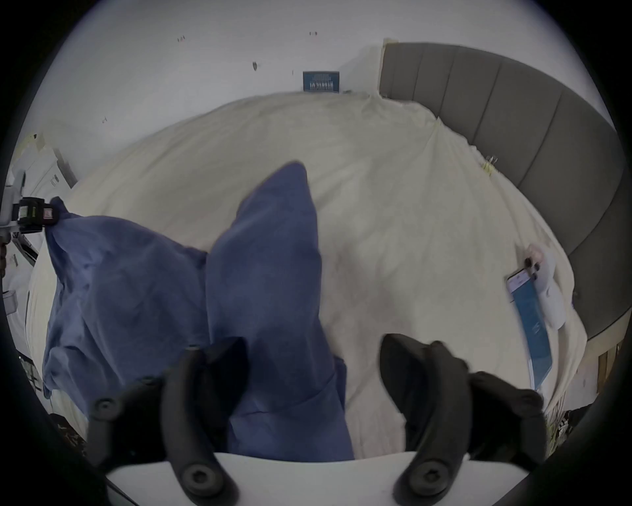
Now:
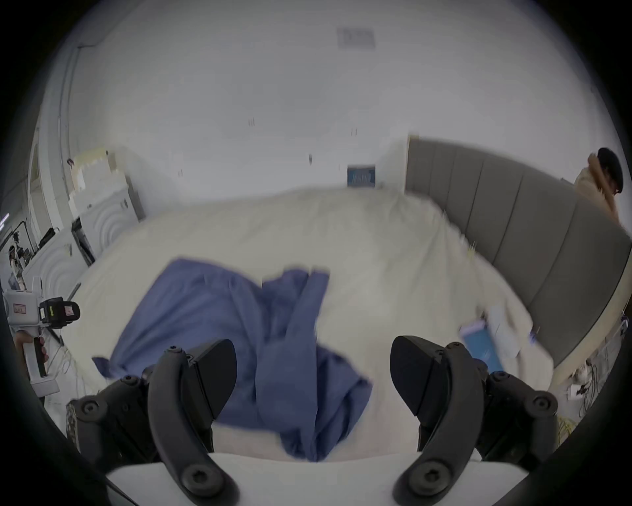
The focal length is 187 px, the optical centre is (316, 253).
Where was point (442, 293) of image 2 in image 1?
[471, 222]
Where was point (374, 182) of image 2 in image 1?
[338, 89]
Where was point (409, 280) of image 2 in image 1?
[416, 194]
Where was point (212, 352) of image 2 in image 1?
on the gripper
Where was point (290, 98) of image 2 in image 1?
out of view
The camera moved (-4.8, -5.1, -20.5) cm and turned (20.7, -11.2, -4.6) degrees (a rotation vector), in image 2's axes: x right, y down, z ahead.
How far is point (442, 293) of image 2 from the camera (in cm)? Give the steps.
Match in image 1: (471, 222)
Lens distortion: too large to triangulate
Depth ≈ 34.6 cm
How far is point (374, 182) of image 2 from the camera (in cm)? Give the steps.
Match in image 1: (338, 89)
Lens distortion: too large to triangulate
Depth ≈ 111.3 cm
